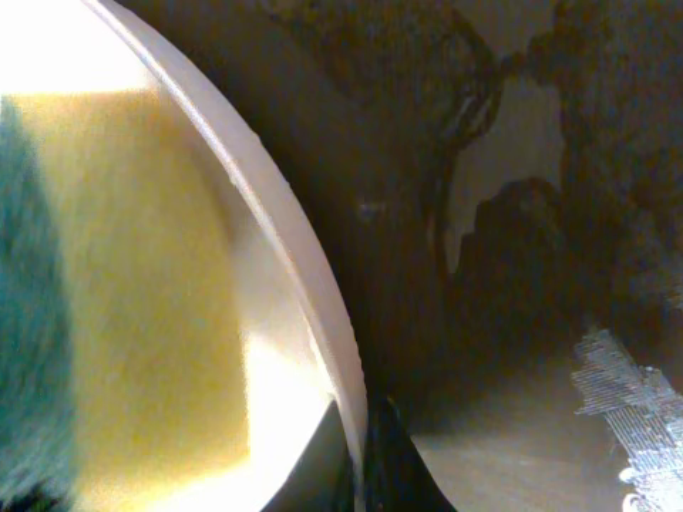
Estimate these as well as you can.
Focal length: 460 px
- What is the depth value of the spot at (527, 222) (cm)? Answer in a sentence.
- The camera is separated from the spot at (527, 222) by 7.1 cm.
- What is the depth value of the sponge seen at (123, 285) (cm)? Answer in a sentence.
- The camera is separated from the sponge seen at (123, 285) by 12.9 cm.
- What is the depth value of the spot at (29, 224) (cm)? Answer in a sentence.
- The camera is separated from the spot at (29, 224) by 13.9 cm.
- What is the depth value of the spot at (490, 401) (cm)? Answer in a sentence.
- The camera is separated from the spot at (490, 401) by 8.5 cm.
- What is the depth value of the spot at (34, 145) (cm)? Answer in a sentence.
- The camera is separated from the spot at (34, 145) by 12.5 cm.
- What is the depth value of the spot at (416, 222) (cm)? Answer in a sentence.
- The camera is separated from the spot at (416, 222) by 8.0 cm.
